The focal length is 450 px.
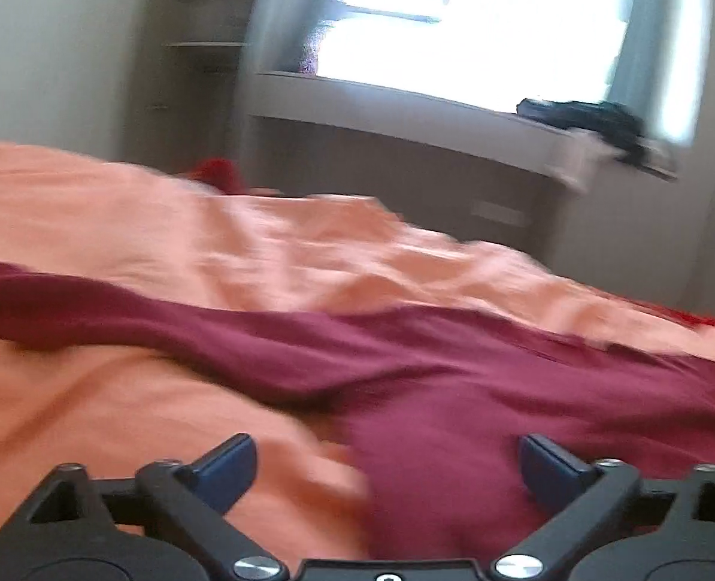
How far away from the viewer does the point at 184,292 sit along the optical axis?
392mm

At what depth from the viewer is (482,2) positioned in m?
2.227

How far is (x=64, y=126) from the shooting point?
1380mm

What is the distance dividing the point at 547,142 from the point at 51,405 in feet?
6.129

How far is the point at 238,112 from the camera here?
65.23 inches

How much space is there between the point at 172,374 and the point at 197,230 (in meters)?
0.501

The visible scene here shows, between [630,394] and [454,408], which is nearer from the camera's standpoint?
[454,408]

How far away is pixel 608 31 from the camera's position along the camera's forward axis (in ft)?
6.434

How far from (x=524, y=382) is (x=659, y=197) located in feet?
5.846

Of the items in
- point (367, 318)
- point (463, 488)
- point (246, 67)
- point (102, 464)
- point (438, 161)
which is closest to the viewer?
point (102, 464)

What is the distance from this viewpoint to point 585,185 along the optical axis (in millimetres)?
1652

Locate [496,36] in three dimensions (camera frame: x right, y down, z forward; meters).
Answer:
(0.781, -1.522, 2.254)

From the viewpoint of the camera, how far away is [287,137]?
7.422 ft

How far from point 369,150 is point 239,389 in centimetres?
220.1

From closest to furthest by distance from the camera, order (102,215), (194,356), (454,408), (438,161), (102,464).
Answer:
(102,464), (194,356), (454,408), (102,215), (438,161)

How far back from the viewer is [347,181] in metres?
2.379

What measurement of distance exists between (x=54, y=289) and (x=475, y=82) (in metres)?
2.547

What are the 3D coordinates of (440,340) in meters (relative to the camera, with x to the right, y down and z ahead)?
(0.082, 0.049, 0.435)

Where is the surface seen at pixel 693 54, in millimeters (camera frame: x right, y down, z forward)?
(1505, -1156, 1417)

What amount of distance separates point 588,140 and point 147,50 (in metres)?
1.948

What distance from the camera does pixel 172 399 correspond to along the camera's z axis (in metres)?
0.209

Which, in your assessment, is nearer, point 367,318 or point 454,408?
point 454,408

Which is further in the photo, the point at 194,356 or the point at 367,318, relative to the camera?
the point at 367,318
